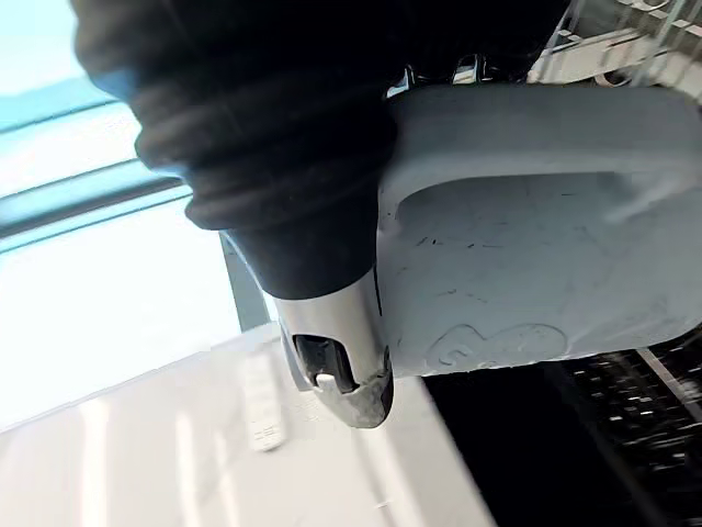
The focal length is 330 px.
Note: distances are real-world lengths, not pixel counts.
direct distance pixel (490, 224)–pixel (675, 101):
4 cm
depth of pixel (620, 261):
9 cm
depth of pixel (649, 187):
8 cm
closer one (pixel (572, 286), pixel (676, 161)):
pixel (676, 161)
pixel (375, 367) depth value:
8 cm
